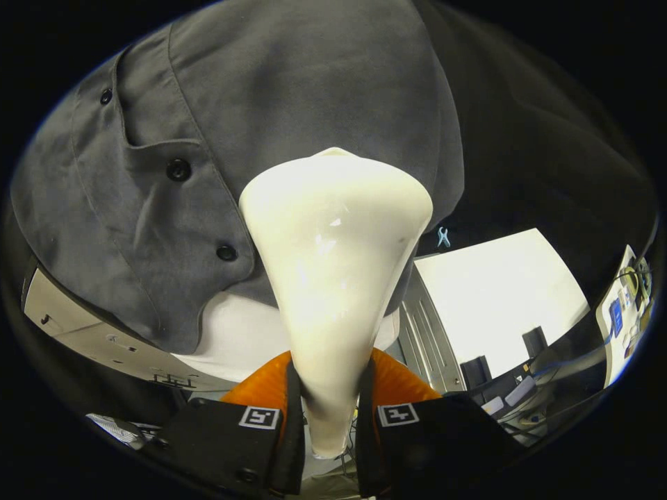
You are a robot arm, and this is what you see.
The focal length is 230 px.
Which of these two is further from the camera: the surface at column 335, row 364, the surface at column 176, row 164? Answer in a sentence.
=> I'd go with the surface at column 176, row 164.
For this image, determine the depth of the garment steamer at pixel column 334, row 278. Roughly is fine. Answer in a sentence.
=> It's about 11 centimeters away.
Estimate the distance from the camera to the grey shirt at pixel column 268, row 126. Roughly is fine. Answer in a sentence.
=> I'd estimate 13 centimeters.
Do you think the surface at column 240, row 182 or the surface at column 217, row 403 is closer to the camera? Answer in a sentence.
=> The surface at column 217, row 403 is closest.
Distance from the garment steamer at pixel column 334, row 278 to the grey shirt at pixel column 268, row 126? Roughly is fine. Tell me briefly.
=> Somewhere around 12 centimeters.
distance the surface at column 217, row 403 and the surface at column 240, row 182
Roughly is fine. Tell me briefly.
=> About 15 centimeters, straight-line.
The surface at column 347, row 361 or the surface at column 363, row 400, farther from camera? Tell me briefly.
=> The surface at column 347, row 361.
